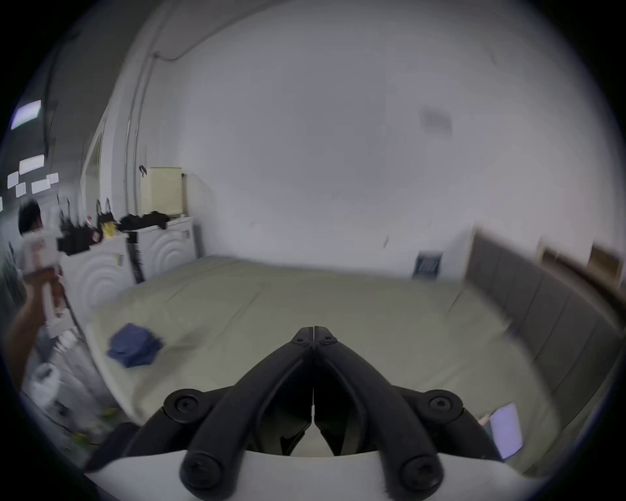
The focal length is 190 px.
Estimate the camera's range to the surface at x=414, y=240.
1.073 m

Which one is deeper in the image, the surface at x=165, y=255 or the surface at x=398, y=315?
the surface at x=165, y=255

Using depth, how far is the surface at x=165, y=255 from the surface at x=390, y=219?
1.655 m

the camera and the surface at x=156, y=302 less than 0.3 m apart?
no

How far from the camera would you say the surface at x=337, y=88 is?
0.919 m

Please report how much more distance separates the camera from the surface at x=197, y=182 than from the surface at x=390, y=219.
0.353 m

